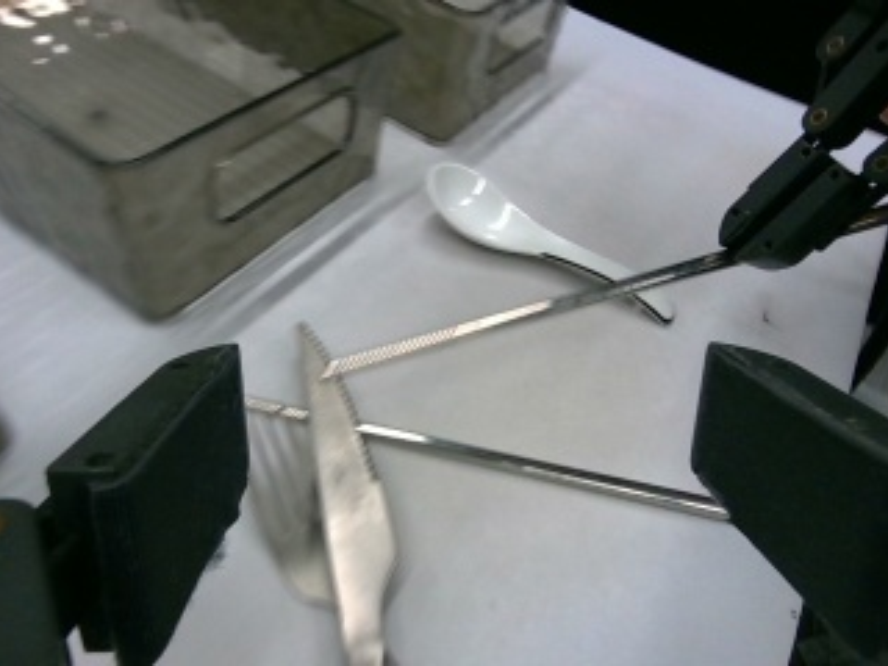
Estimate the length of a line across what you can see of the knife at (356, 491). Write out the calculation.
Physical span ≈ 1.9 cm
Edge pixels: (320, 498), (380, 488)
Apparent span = sqrt((380 - 320)^2 + (498 - 488)^2) = 61 px
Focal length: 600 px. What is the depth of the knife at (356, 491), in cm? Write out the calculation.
Depth = focal length * physical span / apparent span = 600 * 1.9 / 61 = 18.7 cm
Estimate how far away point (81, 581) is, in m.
0.063
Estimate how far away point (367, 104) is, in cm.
27.2
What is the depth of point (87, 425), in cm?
20.6
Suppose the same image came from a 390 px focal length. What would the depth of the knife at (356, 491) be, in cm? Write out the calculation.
Depth = focal length * physical span / apparent span = 390 * 1.9 / 61 = 12.1 cm
